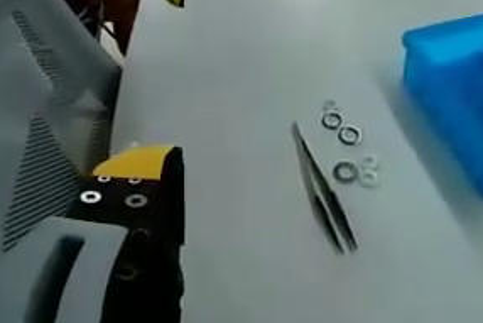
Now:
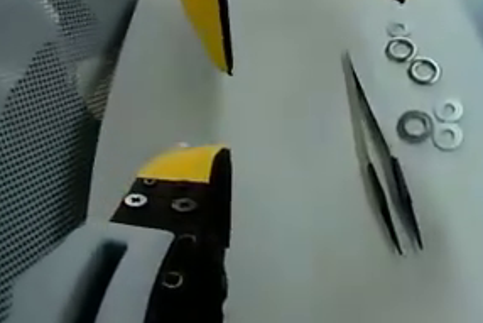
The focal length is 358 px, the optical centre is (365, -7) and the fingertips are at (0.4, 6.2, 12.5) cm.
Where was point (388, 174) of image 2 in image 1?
[329, 202]
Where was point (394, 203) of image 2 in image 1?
[335, 221]
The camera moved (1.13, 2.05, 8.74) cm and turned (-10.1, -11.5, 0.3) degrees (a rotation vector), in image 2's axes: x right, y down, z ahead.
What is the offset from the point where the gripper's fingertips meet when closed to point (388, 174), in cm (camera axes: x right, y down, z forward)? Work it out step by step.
In image 1: (329, 202)
Lens distortion: too large to triangulate
Depth by eye: about 15.8 cm
Right of the camera: about 1.1 cm
Down from the camera: about 8.8 cm
From the fingertips = (right, down, depth) - fingertips = (1.1, 8.8, 15.8) - (0.4, 6.2, 12.5) = (0.7, 2.6, 3.3) cm
Between the fingers? no
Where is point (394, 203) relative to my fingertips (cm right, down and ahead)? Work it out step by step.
In image 1: (335, 221)
Lens distortion: too large to triangulate
Depth by eye: about 14.6 cm
Right of the camera: about 1.4 cm
Down from the camera: about 9.8 cm
From the fingertips = (right, down, depth) - fingertips = (1.4, 9.8, 14.6) - (0.4, 6.2, 12.5) = (1.0, 3.6, 2.1) cm
Between the fingers? no
